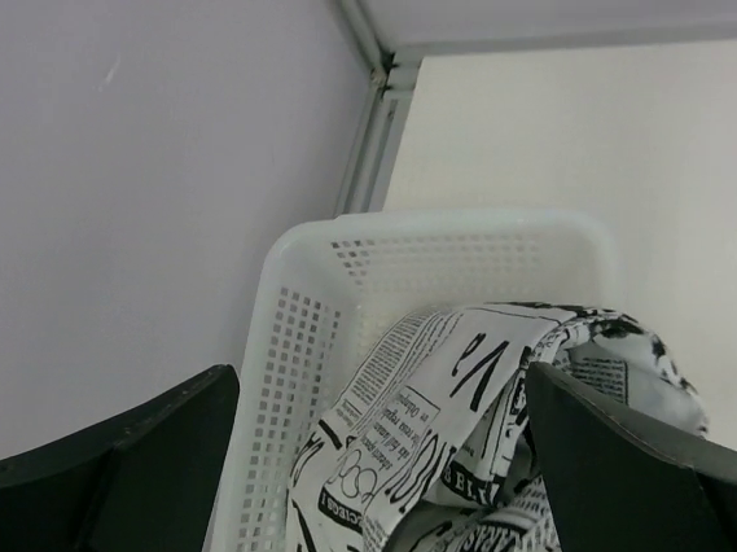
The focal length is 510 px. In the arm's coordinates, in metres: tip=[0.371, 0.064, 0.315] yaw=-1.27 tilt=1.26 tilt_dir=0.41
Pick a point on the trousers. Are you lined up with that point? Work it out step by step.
Trousers: at (473, 428)
Going straight down, the gripper lands at: (462, 432)
Offset right in the picture ≈ 0.006 m
Offset up in the picture ≈ 0.001 m
Picture right, in the arm's axes = (cos(yaw), sin(yaw)) = (cos(-1.27), sin(-1.27)) = (0.296, -0.955)
Picture up, in the arm's axes = (-sin(yaw), cos(yaw)) = (0.955, 0.296)
Move = offset right · picture right + offset up · picture up = 0.006 · (0.296, -0.955) + 0.001 · (0.955, 0.296) = (0.003, -0.005) m
Target = tip + move = (0.371, 0.064) + (0.003, -0.005) = (0.374, 0.059) m
Distance to move = √(0.003² + (-0.005)²) = 0.006 m
Lined up (within 0.02 m)? 0.006 < 0.02, so yes
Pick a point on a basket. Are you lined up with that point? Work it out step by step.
Basket: at (330, 259)
Going straight down, the gripper lands at: (462, 432)
Offset right in the picture ≈ -0.121 m
Offset up in the picture ≈ 0.161 m
Picture right, in the arm's axes = (cos(yaw), sin(yaw)) = (cos(-1.27), sin(-1.27)) = (0.296, -0.955)
Picture up, in the arm's axes = (-sin(yaw), cos(yaw)) = (0.955, 0.296)
Move = offset right · picture right + offset up · picture up = -0.121 · (0.296, -0.955) + 0.161 · (0.955, 0.296) = (0.118, 0.163) m
Target = tip + move = (0.371, 0.064) + (0.118, 0.163) = (0.489, 0.227) m
Distance to move = √(0.118² + 0.163²) = 0.201 m
Lined up (within 0.02 m)? 0.201 ≥ 0.02, so no
